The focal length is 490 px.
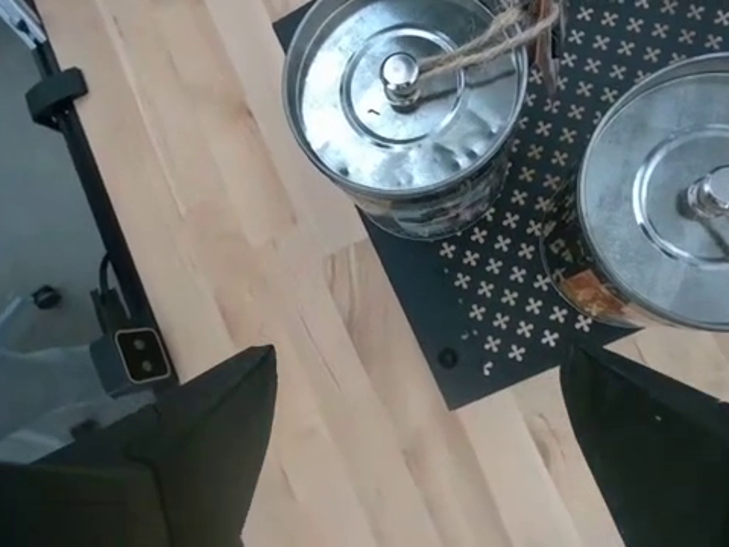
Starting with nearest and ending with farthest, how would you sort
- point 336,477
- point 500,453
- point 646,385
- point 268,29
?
point 646,385 < point 500,453 < point 336,477 < point 268,29

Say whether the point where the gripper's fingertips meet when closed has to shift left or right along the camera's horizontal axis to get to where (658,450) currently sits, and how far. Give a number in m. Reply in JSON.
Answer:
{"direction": "right", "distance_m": 0.031}

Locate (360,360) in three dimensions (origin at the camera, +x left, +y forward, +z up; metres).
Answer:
(0.003, 0.378, -0.067)

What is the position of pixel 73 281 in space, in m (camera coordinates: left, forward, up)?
(0.835, 1.428, -0.024)

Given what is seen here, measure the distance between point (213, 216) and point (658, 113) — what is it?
346 millimetres

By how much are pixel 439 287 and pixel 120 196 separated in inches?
12.96

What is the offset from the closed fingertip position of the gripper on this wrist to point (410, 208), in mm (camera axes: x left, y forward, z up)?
(-2, 57, 41)

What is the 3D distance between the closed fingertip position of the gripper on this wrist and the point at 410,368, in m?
0.27

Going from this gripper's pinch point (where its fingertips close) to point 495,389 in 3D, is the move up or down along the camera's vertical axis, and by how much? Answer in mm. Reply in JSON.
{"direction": "down", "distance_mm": 35}

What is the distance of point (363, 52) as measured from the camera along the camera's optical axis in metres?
0.16

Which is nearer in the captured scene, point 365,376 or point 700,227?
point 700,227

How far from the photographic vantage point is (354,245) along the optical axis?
0.39 meters

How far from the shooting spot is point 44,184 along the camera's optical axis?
4.824 ft

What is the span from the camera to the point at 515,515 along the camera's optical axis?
1.138 ft

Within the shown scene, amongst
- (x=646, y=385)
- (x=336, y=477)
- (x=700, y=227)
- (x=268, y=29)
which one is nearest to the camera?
(x=646, y=385)

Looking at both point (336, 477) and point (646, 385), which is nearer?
point (646, 385)

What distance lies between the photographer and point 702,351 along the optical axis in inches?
12.82

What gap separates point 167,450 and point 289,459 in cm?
35.0

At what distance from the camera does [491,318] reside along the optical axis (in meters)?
0.23

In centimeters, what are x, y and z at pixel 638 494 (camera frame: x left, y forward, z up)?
(-4.5, 7.8, -3.6)

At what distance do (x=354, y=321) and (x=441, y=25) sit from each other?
10.08 inches

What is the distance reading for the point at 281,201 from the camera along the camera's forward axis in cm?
40.1

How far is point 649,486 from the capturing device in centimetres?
7.5

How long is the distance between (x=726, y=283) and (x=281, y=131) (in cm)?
34.2

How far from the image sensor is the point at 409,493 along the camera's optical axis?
364 mm

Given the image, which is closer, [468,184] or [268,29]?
[468,184]

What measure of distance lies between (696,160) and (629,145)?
0.060ft
